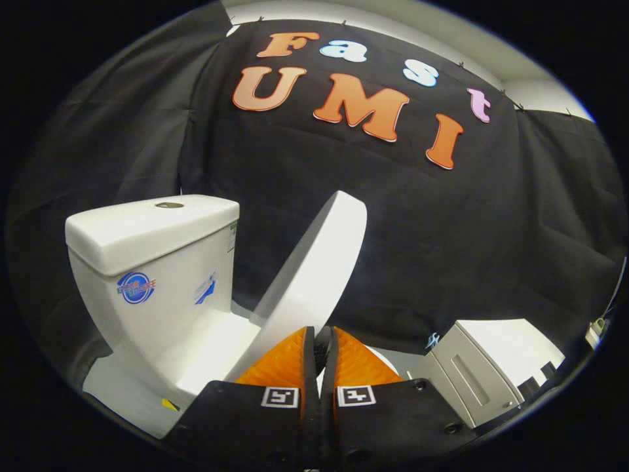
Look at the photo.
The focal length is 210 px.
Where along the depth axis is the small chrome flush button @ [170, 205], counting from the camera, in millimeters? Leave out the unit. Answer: 316
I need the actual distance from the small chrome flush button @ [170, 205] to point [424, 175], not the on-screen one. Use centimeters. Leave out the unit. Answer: 110.9
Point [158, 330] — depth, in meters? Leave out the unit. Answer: 0.224
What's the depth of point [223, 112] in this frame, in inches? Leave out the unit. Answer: 39.4
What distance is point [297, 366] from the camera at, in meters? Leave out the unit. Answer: 0.088
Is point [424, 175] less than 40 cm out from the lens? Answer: no
